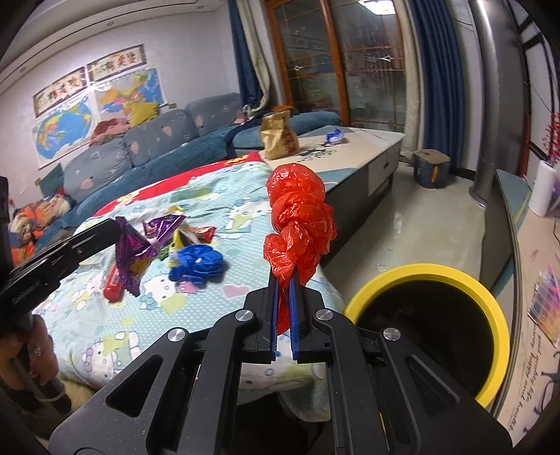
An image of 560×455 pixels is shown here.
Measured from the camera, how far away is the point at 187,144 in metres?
2.168

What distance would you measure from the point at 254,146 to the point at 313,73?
132.8 cm

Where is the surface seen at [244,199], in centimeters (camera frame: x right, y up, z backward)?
(-7.2, 4.8, -43.0)

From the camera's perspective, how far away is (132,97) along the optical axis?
79.70 inches

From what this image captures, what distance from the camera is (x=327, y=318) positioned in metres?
0.075

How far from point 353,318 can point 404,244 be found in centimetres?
94.7

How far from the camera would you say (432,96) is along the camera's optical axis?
1.204 meters

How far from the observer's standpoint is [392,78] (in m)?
1.614

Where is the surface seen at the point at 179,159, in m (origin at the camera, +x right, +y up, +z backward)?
(-1.010, 0.640, -1.936)

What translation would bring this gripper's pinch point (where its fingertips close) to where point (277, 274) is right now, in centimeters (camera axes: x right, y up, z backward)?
(-0.2, 1.0, 1.8)

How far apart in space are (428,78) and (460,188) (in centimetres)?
93.9

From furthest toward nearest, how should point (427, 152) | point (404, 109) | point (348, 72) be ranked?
point (348, 72) → point (404, 109) → point (427, 152)

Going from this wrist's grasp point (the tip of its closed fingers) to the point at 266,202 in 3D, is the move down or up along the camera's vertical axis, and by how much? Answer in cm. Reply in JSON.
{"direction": "up", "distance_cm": 7.6}

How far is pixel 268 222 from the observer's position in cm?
36.0

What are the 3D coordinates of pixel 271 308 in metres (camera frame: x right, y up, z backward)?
(-0.003, -0.034, -0.082)

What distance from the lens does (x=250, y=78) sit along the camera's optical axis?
2292 mm

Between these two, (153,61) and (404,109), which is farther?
(153,61)

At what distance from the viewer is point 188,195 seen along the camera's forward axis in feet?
1.674

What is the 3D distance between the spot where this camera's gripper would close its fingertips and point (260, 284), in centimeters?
13.6

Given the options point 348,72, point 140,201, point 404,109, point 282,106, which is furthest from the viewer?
point 282,106

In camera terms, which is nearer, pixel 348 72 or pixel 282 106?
pixel 348 72

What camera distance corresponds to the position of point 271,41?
204.8cm

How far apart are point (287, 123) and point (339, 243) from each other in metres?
0.693

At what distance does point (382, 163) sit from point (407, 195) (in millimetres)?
442

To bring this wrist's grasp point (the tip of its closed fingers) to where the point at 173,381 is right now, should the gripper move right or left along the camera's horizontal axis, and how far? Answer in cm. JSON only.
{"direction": "left", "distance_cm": 3.2}

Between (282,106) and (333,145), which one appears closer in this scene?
(333,145)

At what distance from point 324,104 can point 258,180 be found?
7.837 feet
